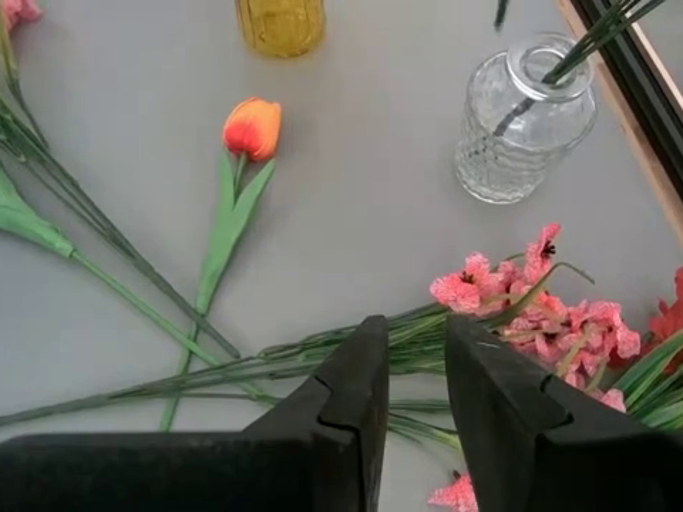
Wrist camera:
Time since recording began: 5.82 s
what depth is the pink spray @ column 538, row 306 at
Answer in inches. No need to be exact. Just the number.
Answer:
10
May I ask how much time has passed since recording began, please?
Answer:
5.82 seconds
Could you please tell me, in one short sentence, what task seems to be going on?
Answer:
The gripper seems to be arranging artificial flowers into a glass vase.
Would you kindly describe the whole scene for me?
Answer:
A dark two-jawed gripper reaches over a grey surface scattered with artificial-looking flowers, including pink sprays and an orange tulip. A clear glass vase with some stems in it is at the upper right, and part of a yellow glass container shows at the top. Some red petals and green leaves are at the right edge.
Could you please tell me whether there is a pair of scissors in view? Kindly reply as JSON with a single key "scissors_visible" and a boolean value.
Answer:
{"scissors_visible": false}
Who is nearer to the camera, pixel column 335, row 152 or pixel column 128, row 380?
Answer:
pixel column 128, row 380
